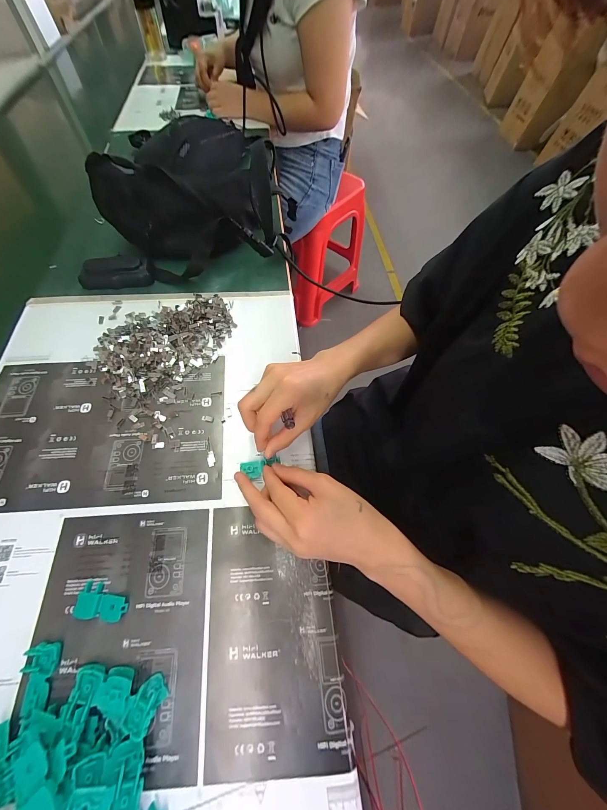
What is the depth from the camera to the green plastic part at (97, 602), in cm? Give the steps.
Edge pixels: (72, 607), (128, 607)
True size across the line of sight ≈ 4.9 cm
Apparent size = 128 - 72 = 56 px
Focal length ≈ 280 px
Depth = focal length * true size / apparent size = 280 * 4.9 / 56 = 24.5 cm
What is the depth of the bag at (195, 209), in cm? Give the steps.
Edge pixels: (91, 196), (276, 196)
True size across the line of sight ≈ 33.3 cm
Apparent size = 276 - 91 = 185 px
Depth = focal length * true size / apparent size = 280 * 33.3 / 185 = 50.4 cm
